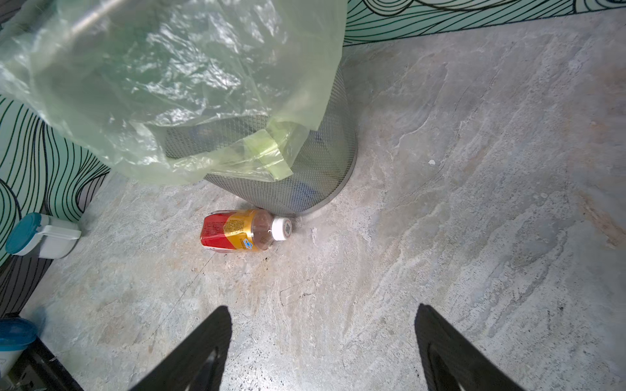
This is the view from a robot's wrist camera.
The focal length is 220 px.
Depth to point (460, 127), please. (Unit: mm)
Approx. 320 millimetres.
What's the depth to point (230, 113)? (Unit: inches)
Approx. 5.1 inches.
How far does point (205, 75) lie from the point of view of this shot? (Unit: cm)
Approx. 11.5 centimetres.
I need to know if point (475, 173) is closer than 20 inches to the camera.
Yes.
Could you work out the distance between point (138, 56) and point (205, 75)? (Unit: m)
Approx. 0.030 metres.
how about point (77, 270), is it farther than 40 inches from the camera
No.
